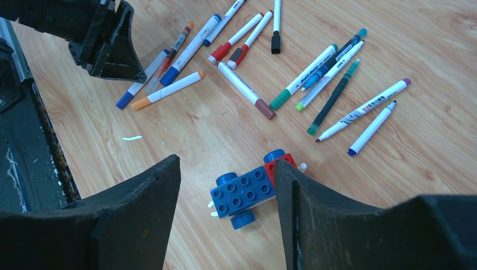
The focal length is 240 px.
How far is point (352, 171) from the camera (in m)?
0.28
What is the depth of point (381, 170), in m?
0.27
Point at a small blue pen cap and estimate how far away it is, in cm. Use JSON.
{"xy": [171, 74], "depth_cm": 36.8}
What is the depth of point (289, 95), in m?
0.32
